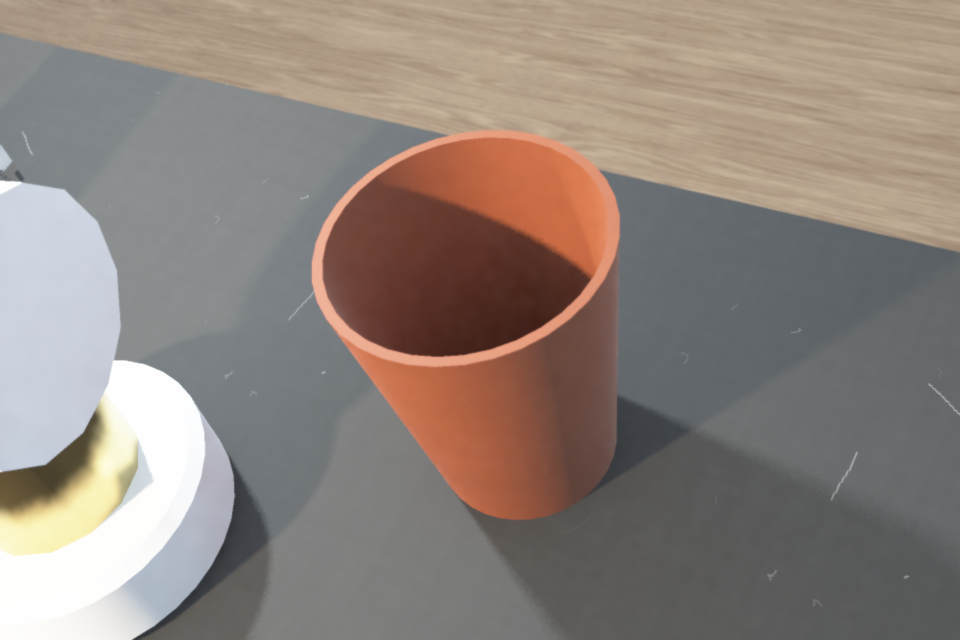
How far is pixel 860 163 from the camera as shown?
5.513ft

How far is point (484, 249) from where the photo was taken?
384mm

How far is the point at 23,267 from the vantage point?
0.31 m

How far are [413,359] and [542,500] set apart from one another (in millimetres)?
91

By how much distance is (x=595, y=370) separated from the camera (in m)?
0.34

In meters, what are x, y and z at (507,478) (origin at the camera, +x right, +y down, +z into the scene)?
(0.008, 0.047, 0.362)

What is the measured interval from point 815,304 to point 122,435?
23.6cm

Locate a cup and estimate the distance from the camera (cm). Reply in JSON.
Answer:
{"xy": [480, 284], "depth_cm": 39.4}

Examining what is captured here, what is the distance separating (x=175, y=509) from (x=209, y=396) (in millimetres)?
78

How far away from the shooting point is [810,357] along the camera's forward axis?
405mm

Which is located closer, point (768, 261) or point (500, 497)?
point (500, 497)

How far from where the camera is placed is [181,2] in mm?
2286

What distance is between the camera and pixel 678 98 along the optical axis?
1839mm

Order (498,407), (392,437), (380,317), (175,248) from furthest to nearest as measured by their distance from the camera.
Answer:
(175,248), (392,437), (380,317), (498,407)

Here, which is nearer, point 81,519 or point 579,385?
point 579,385

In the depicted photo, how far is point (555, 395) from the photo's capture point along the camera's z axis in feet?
1.08

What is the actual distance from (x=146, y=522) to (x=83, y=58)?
0.32m

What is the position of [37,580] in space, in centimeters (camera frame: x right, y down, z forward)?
(-13.5, 8.0, 37.0)
